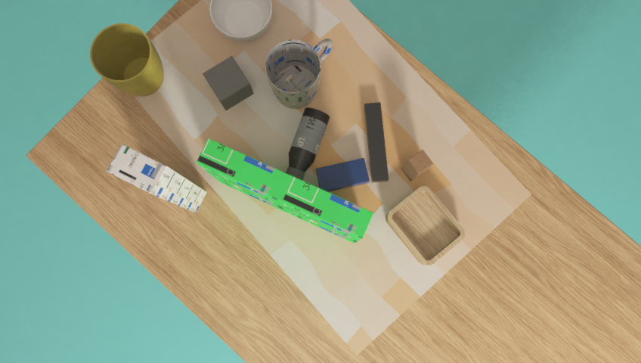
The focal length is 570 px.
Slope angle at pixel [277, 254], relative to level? approx. 0 degrees
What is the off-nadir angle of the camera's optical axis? approx. 8 degrees
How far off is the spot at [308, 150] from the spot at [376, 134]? approx. 4.7 inches
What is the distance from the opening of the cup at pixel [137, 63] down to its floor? approx. 4.3 inches
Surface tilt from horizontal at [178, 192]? approx. 90 degrees
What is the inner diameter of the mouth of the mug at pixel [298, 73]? approx. 3.2 inches
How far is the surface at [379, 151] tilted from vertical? approx. 90 degrees
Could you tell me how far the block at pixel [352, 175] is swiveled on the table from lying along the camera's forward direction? approx. 76 degrees
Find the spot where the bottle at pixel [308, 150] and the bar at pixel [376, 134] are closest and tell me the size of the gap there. approx. 2.3 inches
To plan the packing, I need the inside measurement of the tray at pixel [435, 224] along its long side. approx. 3.6 inches
